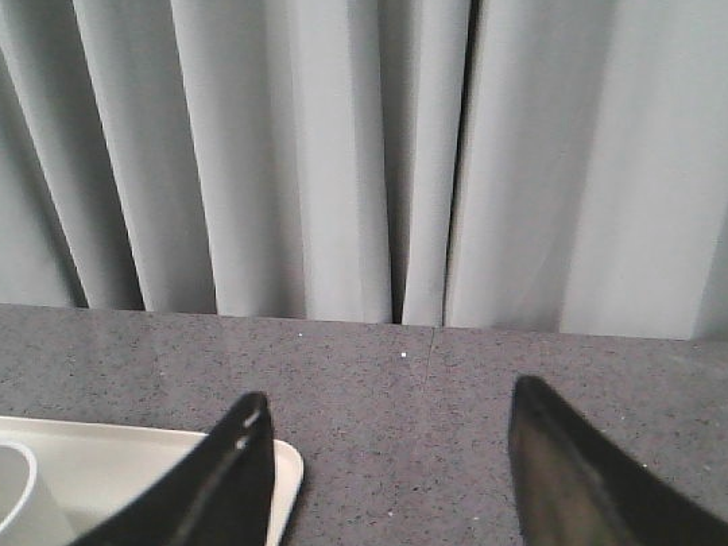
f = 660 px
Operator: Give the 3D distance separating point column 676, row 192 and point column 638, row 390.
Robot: 17.4 cm
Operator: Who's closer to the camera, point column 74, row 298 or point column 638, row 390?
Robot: point column 638, row 390
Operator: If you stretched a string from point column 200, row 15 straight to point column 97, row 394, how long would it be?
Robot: 33.9 cm
